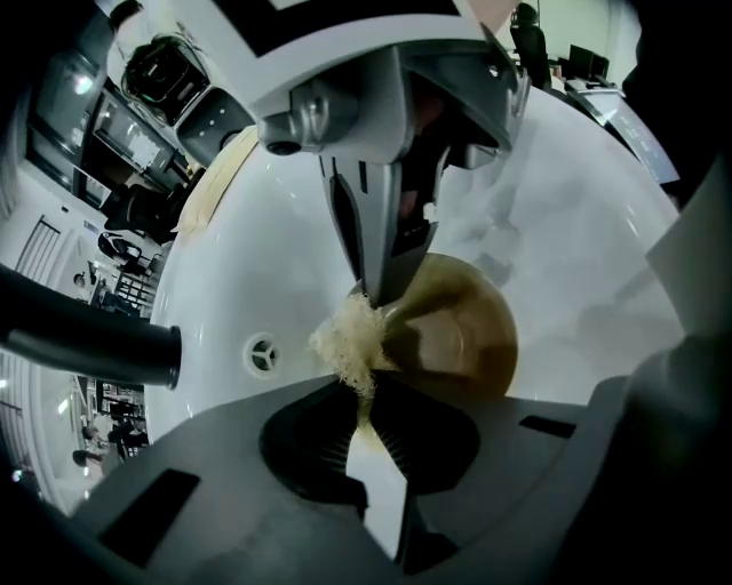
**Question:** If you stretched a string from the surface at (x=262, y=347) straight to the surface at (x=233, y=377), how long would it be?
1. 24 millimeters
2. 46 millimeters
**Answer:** 1.

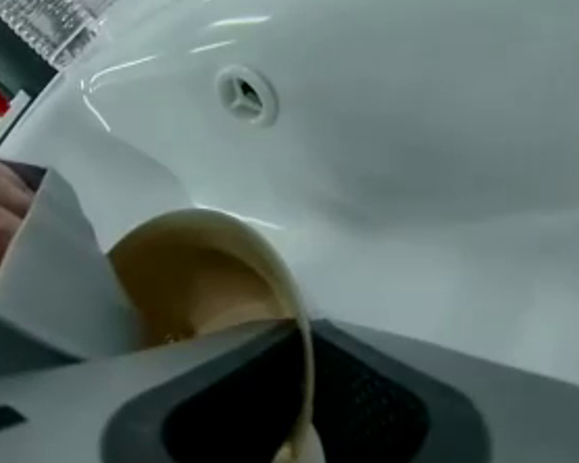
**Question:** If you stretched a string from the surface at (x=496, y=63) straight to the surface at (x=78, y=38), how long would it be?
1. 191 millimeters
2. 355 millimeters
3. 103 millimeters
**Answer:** 2.

